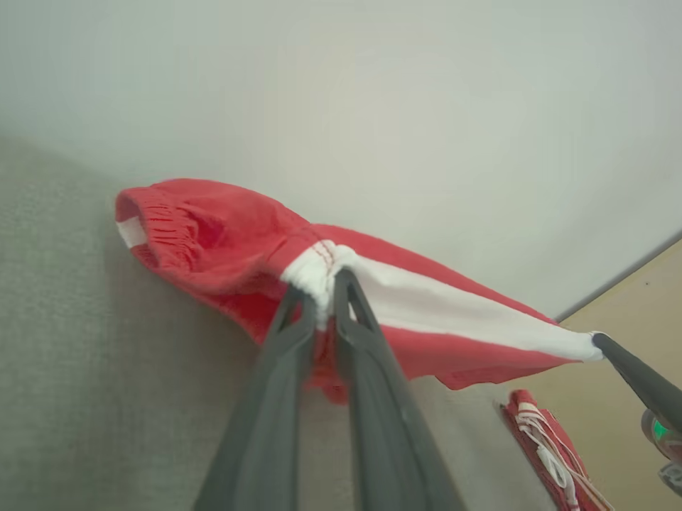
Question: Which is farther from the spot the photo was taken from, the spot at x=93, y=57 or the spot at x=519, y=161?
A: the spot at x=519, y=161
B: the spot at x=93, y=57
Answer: A

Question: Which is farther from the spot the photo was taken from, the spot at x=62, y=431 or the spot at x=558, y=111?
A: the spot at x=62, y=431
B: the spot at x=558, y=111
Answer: B

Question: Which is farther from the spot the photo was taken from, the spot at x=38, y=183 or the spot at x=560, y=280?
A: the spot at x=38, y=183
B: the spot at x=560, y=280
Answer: B

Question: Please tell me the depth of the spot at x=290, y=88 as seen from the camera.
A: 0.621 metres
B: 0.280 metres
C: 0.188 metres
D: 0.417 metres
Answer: D

